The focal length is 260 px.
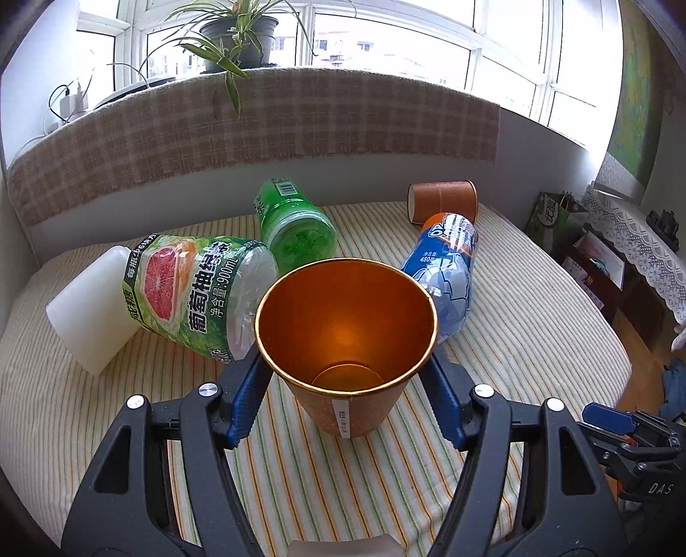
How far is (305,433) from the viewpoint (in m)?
0.14

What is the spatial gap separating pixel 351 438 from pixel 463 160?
1.550 ft

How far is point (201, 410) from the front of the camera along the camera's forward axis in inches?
2.44

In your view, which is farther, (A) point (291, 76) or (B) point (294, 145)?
(B) point (294, 145)

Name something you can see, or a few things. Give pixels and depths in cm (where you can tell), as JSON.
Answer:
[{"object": "orange paper cup", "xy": [345, 343], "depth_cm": 14.5}, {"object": "large grapefruit-label bottle", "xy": [193, 296], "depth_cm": 12.4}, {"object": "striped tablecloth", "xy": [536, 334], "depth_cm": 20.7}, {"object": "white container", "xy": [94, 317]}]

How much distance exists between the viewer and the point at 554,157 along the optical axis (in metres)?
0.50

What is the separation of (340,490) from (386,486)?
27 millimetres

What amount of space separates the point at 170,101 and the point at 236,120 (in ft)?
0.32

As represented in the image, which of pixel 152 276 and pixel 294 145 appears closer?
pixel 152 276

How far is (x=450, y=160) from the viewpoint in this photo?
41.7cm

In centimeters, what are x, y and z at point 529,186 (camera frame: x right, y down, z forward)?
(48.0, -22.3, 53.5)

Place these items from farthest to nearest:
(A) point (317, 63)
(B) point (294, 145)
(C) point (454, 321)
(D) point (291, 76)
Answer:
(A) point (317, 63) → (B) point (294, 145) → (D) point (291, 76) → (C) point (454, 321)

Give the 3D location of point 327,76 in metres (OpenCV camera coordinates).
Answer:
(-0.022, -0.255, 0.274)

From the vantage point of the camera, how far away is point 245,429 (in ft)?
0.23

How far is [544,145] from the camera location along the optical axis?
461 millimetres

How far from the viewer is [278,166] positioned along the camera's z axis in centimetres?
33.8

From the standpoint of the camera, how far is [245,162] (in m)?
0.32

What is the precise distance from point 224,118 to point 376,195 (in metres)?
0.26
